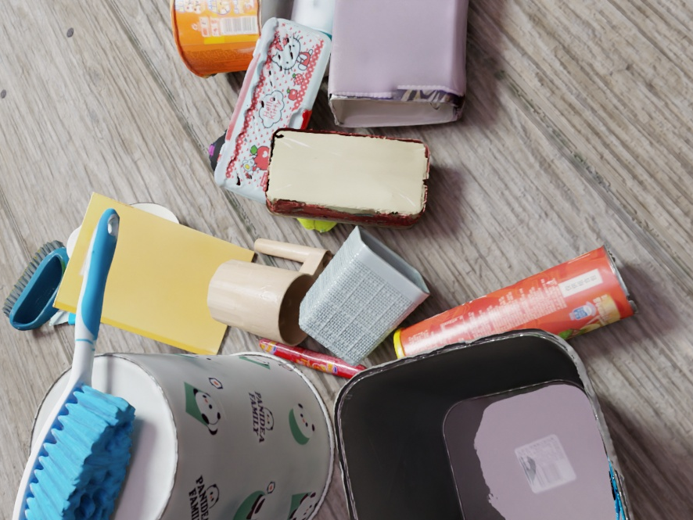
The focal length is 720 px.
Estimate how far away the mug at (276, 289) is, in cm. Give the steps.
Edge pixels: (207, 304), (307, 335)
Real size across the view ~ 12.2 cm
Size in the image = sqrt((307 - 207)**2 + (335 - 304)**2) = 105 px
Depth = focal length * real size / size in the image = 720 * 12.2 / 105 = 83.7 cm
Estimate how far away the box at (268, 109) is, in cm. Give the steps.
Edge pixels: (303, 25), (241, 195)
Real size across the view ~ 20.5 cm
Size in the image = sqrt((303 - 241)**2 + (195 - 25)**2) = 181 px
Depth = focal length * real size / size in the image = 720 * 20.5 / 181 = 81.5 cm
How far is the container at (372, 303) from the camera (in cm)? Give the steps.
Edge pixels: (397, 254), (325, 348)
Real size across the view ~ 12.4 cm
Size in the image = sqrt((397 - 325)**2 + (348 - 254)**2) = 118 px
Depth = focal length * real size / size in the image = 720 * 12.4 / 118 = 75.7 cm
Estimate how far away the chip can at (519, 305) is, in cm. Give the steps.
Edge pixels: (399, 357), (617, 270)
Real size across the view ~ 22.6 cm
Size in the image = sqrt((617 - 399)**2 + (357 - 270)**2) = 235 px
Depth = focal length * real size / size in the image = 720 * 22.6 / 235 = 69.2 cm
